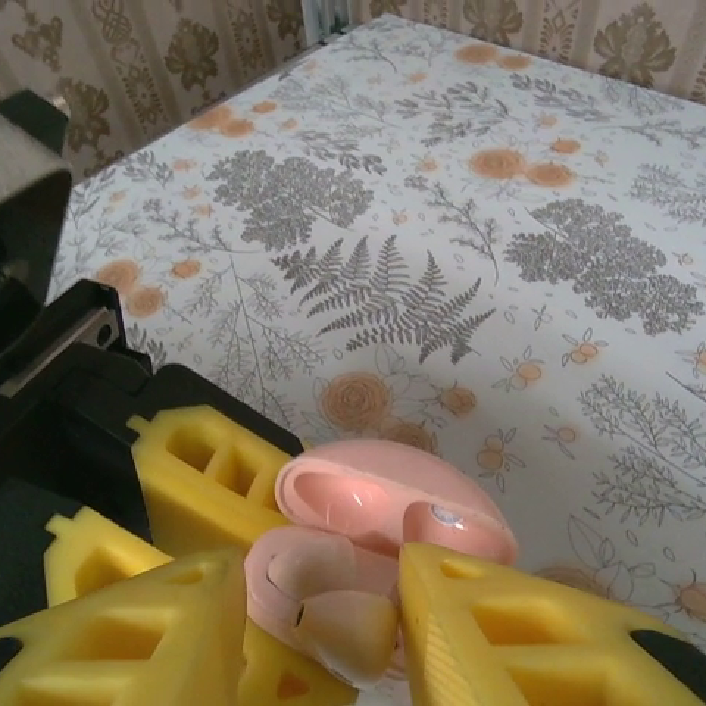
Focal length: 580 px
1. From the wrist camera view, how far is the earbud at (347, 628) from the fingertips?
I estimate 1.4 centimetres.
